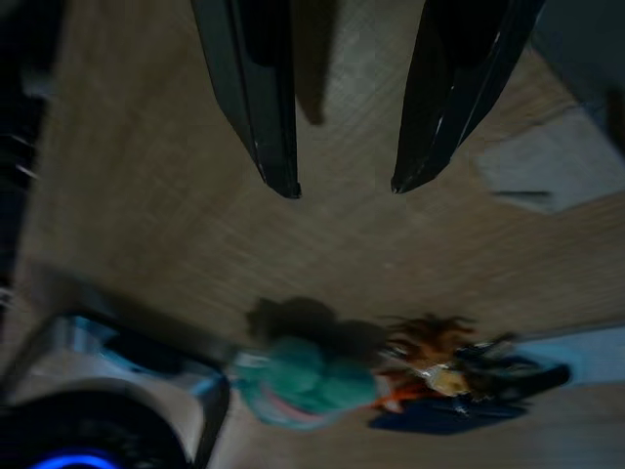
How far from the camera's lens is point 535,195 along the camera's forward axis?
5.20 inches

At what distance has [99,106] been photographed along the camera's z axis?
0.130 m

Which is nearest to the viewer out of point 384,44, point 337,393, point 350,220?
point 384,44

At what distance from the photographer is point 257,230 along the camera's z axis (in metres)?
0.170

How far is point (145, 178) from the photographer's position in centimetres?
15.3

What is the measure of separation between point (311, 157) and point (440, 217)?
0.056 meters

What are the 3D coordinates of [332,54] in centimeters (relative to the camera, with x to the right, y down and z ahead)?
(0.5, -5.3, 10.8)

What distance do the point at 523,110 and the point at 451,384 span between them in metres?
0.171

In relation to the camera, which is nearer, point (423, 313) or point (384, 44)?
point (384, 44)

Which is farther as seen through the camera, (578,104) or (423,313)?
(423,313)

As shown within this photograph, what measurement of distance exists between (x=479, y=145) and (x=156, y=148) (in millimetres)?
111

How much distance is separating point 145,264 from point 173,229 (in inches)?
1.62

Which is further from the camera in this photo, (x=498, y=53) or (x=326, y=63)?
(x=326, y=63)

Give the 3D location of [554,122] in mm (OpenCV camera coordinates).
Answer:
(69, -34, 110)

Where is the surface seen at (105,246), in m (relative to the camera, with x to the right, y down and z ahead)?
(-0.107, 0.002, 0.196)

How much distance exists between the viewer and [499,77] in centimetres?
6.7

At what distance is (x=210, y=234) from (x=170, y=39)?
87 mm

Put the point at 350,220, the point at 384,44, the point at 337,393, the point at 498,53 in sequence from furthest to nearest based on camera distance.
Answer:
the point at 337,393 → the point at 350,220 → the point at 384,44 → the point at 498,53

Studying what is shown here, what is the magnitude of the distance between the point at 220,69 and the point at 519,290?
0.537 ft

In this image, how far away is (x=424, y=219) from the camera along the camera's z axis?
0.498 feet

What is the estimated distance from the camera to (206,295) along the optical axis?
0.216 metres

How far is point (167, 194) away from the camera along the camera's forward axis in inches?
6.24

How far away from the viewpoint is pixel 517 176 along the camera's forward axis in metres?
0.127
